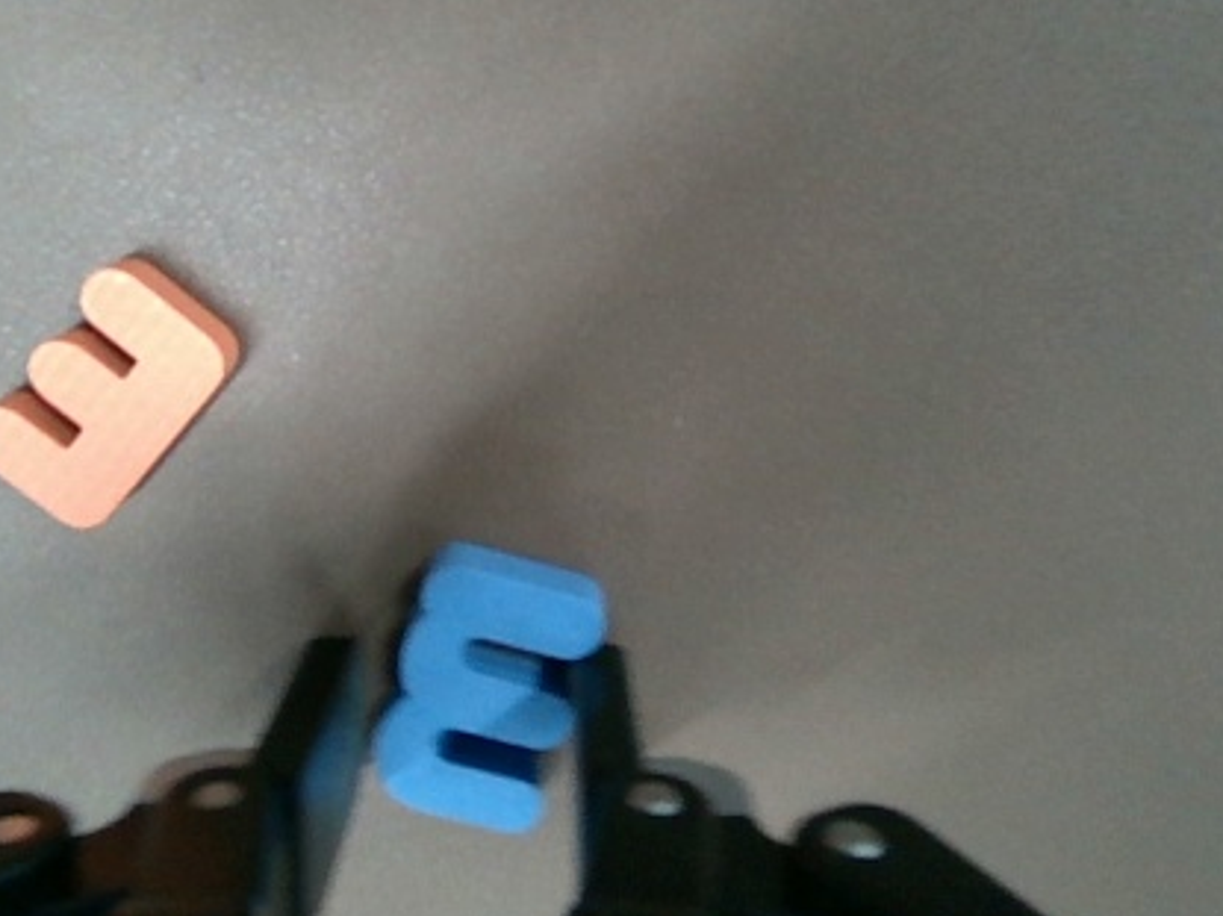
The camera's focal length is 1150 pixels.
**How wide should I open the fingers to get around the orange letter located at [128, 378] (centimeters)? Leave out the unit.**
1.9

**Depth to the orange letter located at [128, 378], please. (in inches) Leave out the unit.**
5.6

